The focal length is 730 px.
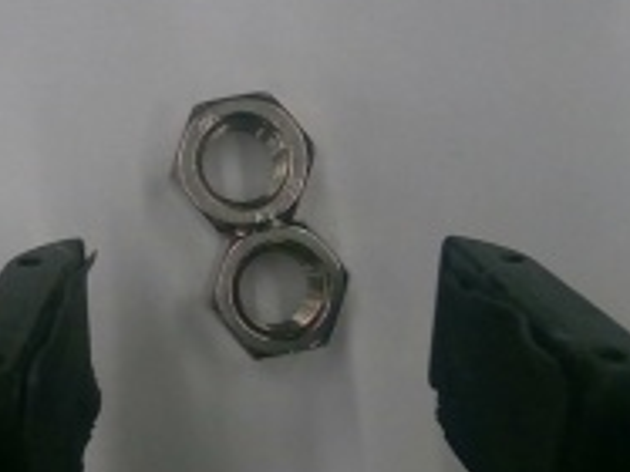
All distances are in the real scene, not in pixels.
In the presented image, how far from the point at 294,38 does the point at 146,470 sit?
0.249 ft

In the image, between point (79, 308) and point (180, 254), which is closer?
point (79, 308)

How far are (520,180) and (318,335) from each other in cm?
4.5

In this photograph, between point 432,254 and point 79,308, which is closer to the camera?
point 79,308

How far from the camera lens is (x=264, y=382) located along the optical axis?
0.122 metres

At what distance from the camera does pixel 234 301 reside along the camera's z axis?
4.42 inches

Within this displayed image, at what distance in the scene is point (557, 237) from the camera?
0.133m

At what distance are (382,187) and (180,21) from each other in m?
0.043

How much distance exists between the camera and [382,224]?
0.126 m

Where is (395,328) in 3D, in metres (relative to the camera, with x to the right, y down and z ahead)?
(0.013, 0.016, 0.127)

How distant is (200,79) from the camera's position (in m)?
0.120

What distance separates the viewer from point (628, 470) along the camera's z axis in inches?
2.88

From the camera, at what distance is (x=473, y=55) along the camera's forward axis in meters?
0.130

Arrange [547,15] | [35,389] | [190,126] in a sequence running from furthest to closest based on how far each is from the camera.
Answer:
[547,15]
[190,126]
[35,389]

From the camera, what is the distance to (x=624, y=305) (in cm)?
13.5

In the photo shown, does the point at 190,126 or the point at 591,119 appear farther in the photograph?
the point at 591,119

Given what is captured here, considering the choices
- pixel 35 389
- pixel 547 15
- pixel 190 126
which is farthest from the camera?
pixel 547 15

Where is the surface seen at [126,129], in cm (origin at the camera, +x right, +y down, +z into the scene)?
(-3.1, -1.7, 11.8)

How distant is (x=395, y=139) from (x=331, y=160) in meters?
0.011

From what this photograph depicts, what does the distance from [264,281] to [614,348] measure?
0.200 ft

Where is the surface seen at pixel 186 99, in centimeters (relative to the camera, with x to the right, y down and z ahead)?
(-2.1, -2.3, 12.0)

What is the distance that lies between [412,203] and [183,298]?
0.042 meters

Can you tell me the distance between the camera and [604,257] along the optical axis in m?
0.134
